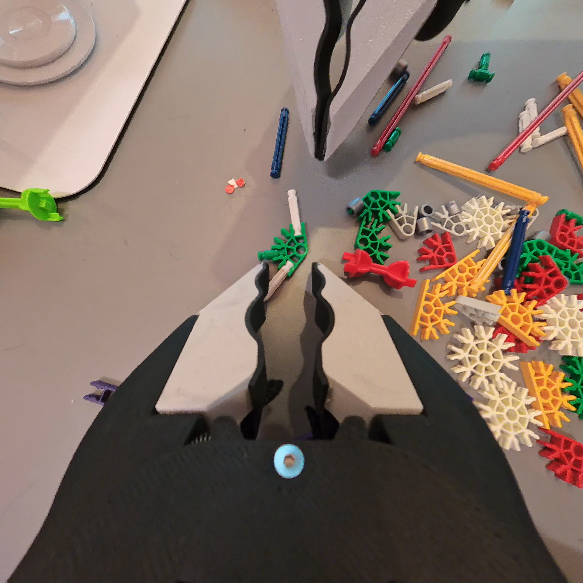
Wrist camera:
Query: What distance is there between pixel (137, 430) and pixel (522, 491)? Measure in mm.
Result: 205 millimeters.
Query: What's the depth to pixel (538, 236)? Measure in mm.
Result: 165 millimeters.
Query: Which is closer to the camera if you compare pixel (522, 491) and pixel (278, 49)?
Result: Pixel (522, 491).
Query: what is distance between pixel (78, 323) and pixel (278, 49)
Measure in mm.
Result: 247 millimeters.
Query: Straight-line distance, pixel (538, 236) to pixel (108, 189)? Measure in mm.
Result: 291 millimeters.
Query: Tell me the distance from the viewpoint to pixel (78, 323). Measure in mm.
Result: 146 millimeters.
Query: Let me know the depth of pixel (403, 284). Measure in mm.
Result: 147 millimeters.
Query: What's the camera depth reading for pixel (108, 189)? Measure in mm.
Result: 164 millimeters.
